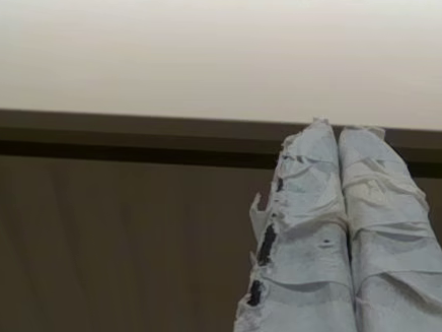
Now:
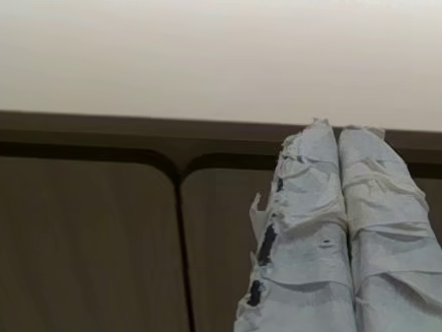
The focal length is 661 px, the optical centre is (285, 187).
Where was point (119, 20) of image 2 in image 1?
out of view
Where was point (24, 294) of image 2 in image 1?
out of view
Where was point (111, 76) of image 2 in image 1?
out of view
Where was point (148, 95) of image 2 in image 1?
out of view
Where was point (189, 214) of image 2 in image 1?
out of view
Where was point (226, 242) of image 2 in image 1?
out of view
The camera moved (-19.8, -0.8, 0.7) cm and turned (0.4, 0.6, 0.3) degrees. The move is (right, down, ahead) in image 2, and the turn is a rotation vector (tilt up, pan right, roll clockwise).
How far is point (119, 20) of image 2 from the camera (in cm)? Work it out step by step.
Same point in image 1: out of view, so can't triangulate
Depth by eye ≈ 50.3 cm
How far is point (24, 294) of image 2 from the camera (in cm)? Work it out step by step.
Same point in image 1: out of view, so can't triangulate
Depth by eye ≈ 52.8 cm
